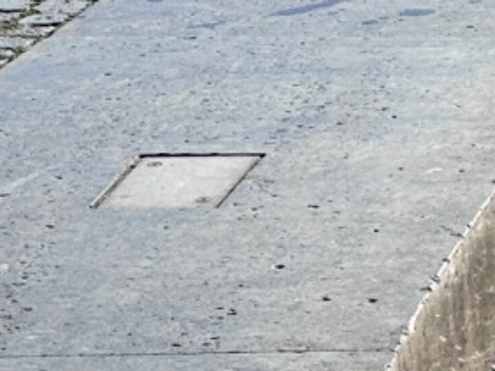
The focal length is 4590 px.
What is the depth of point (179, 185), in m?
10.227
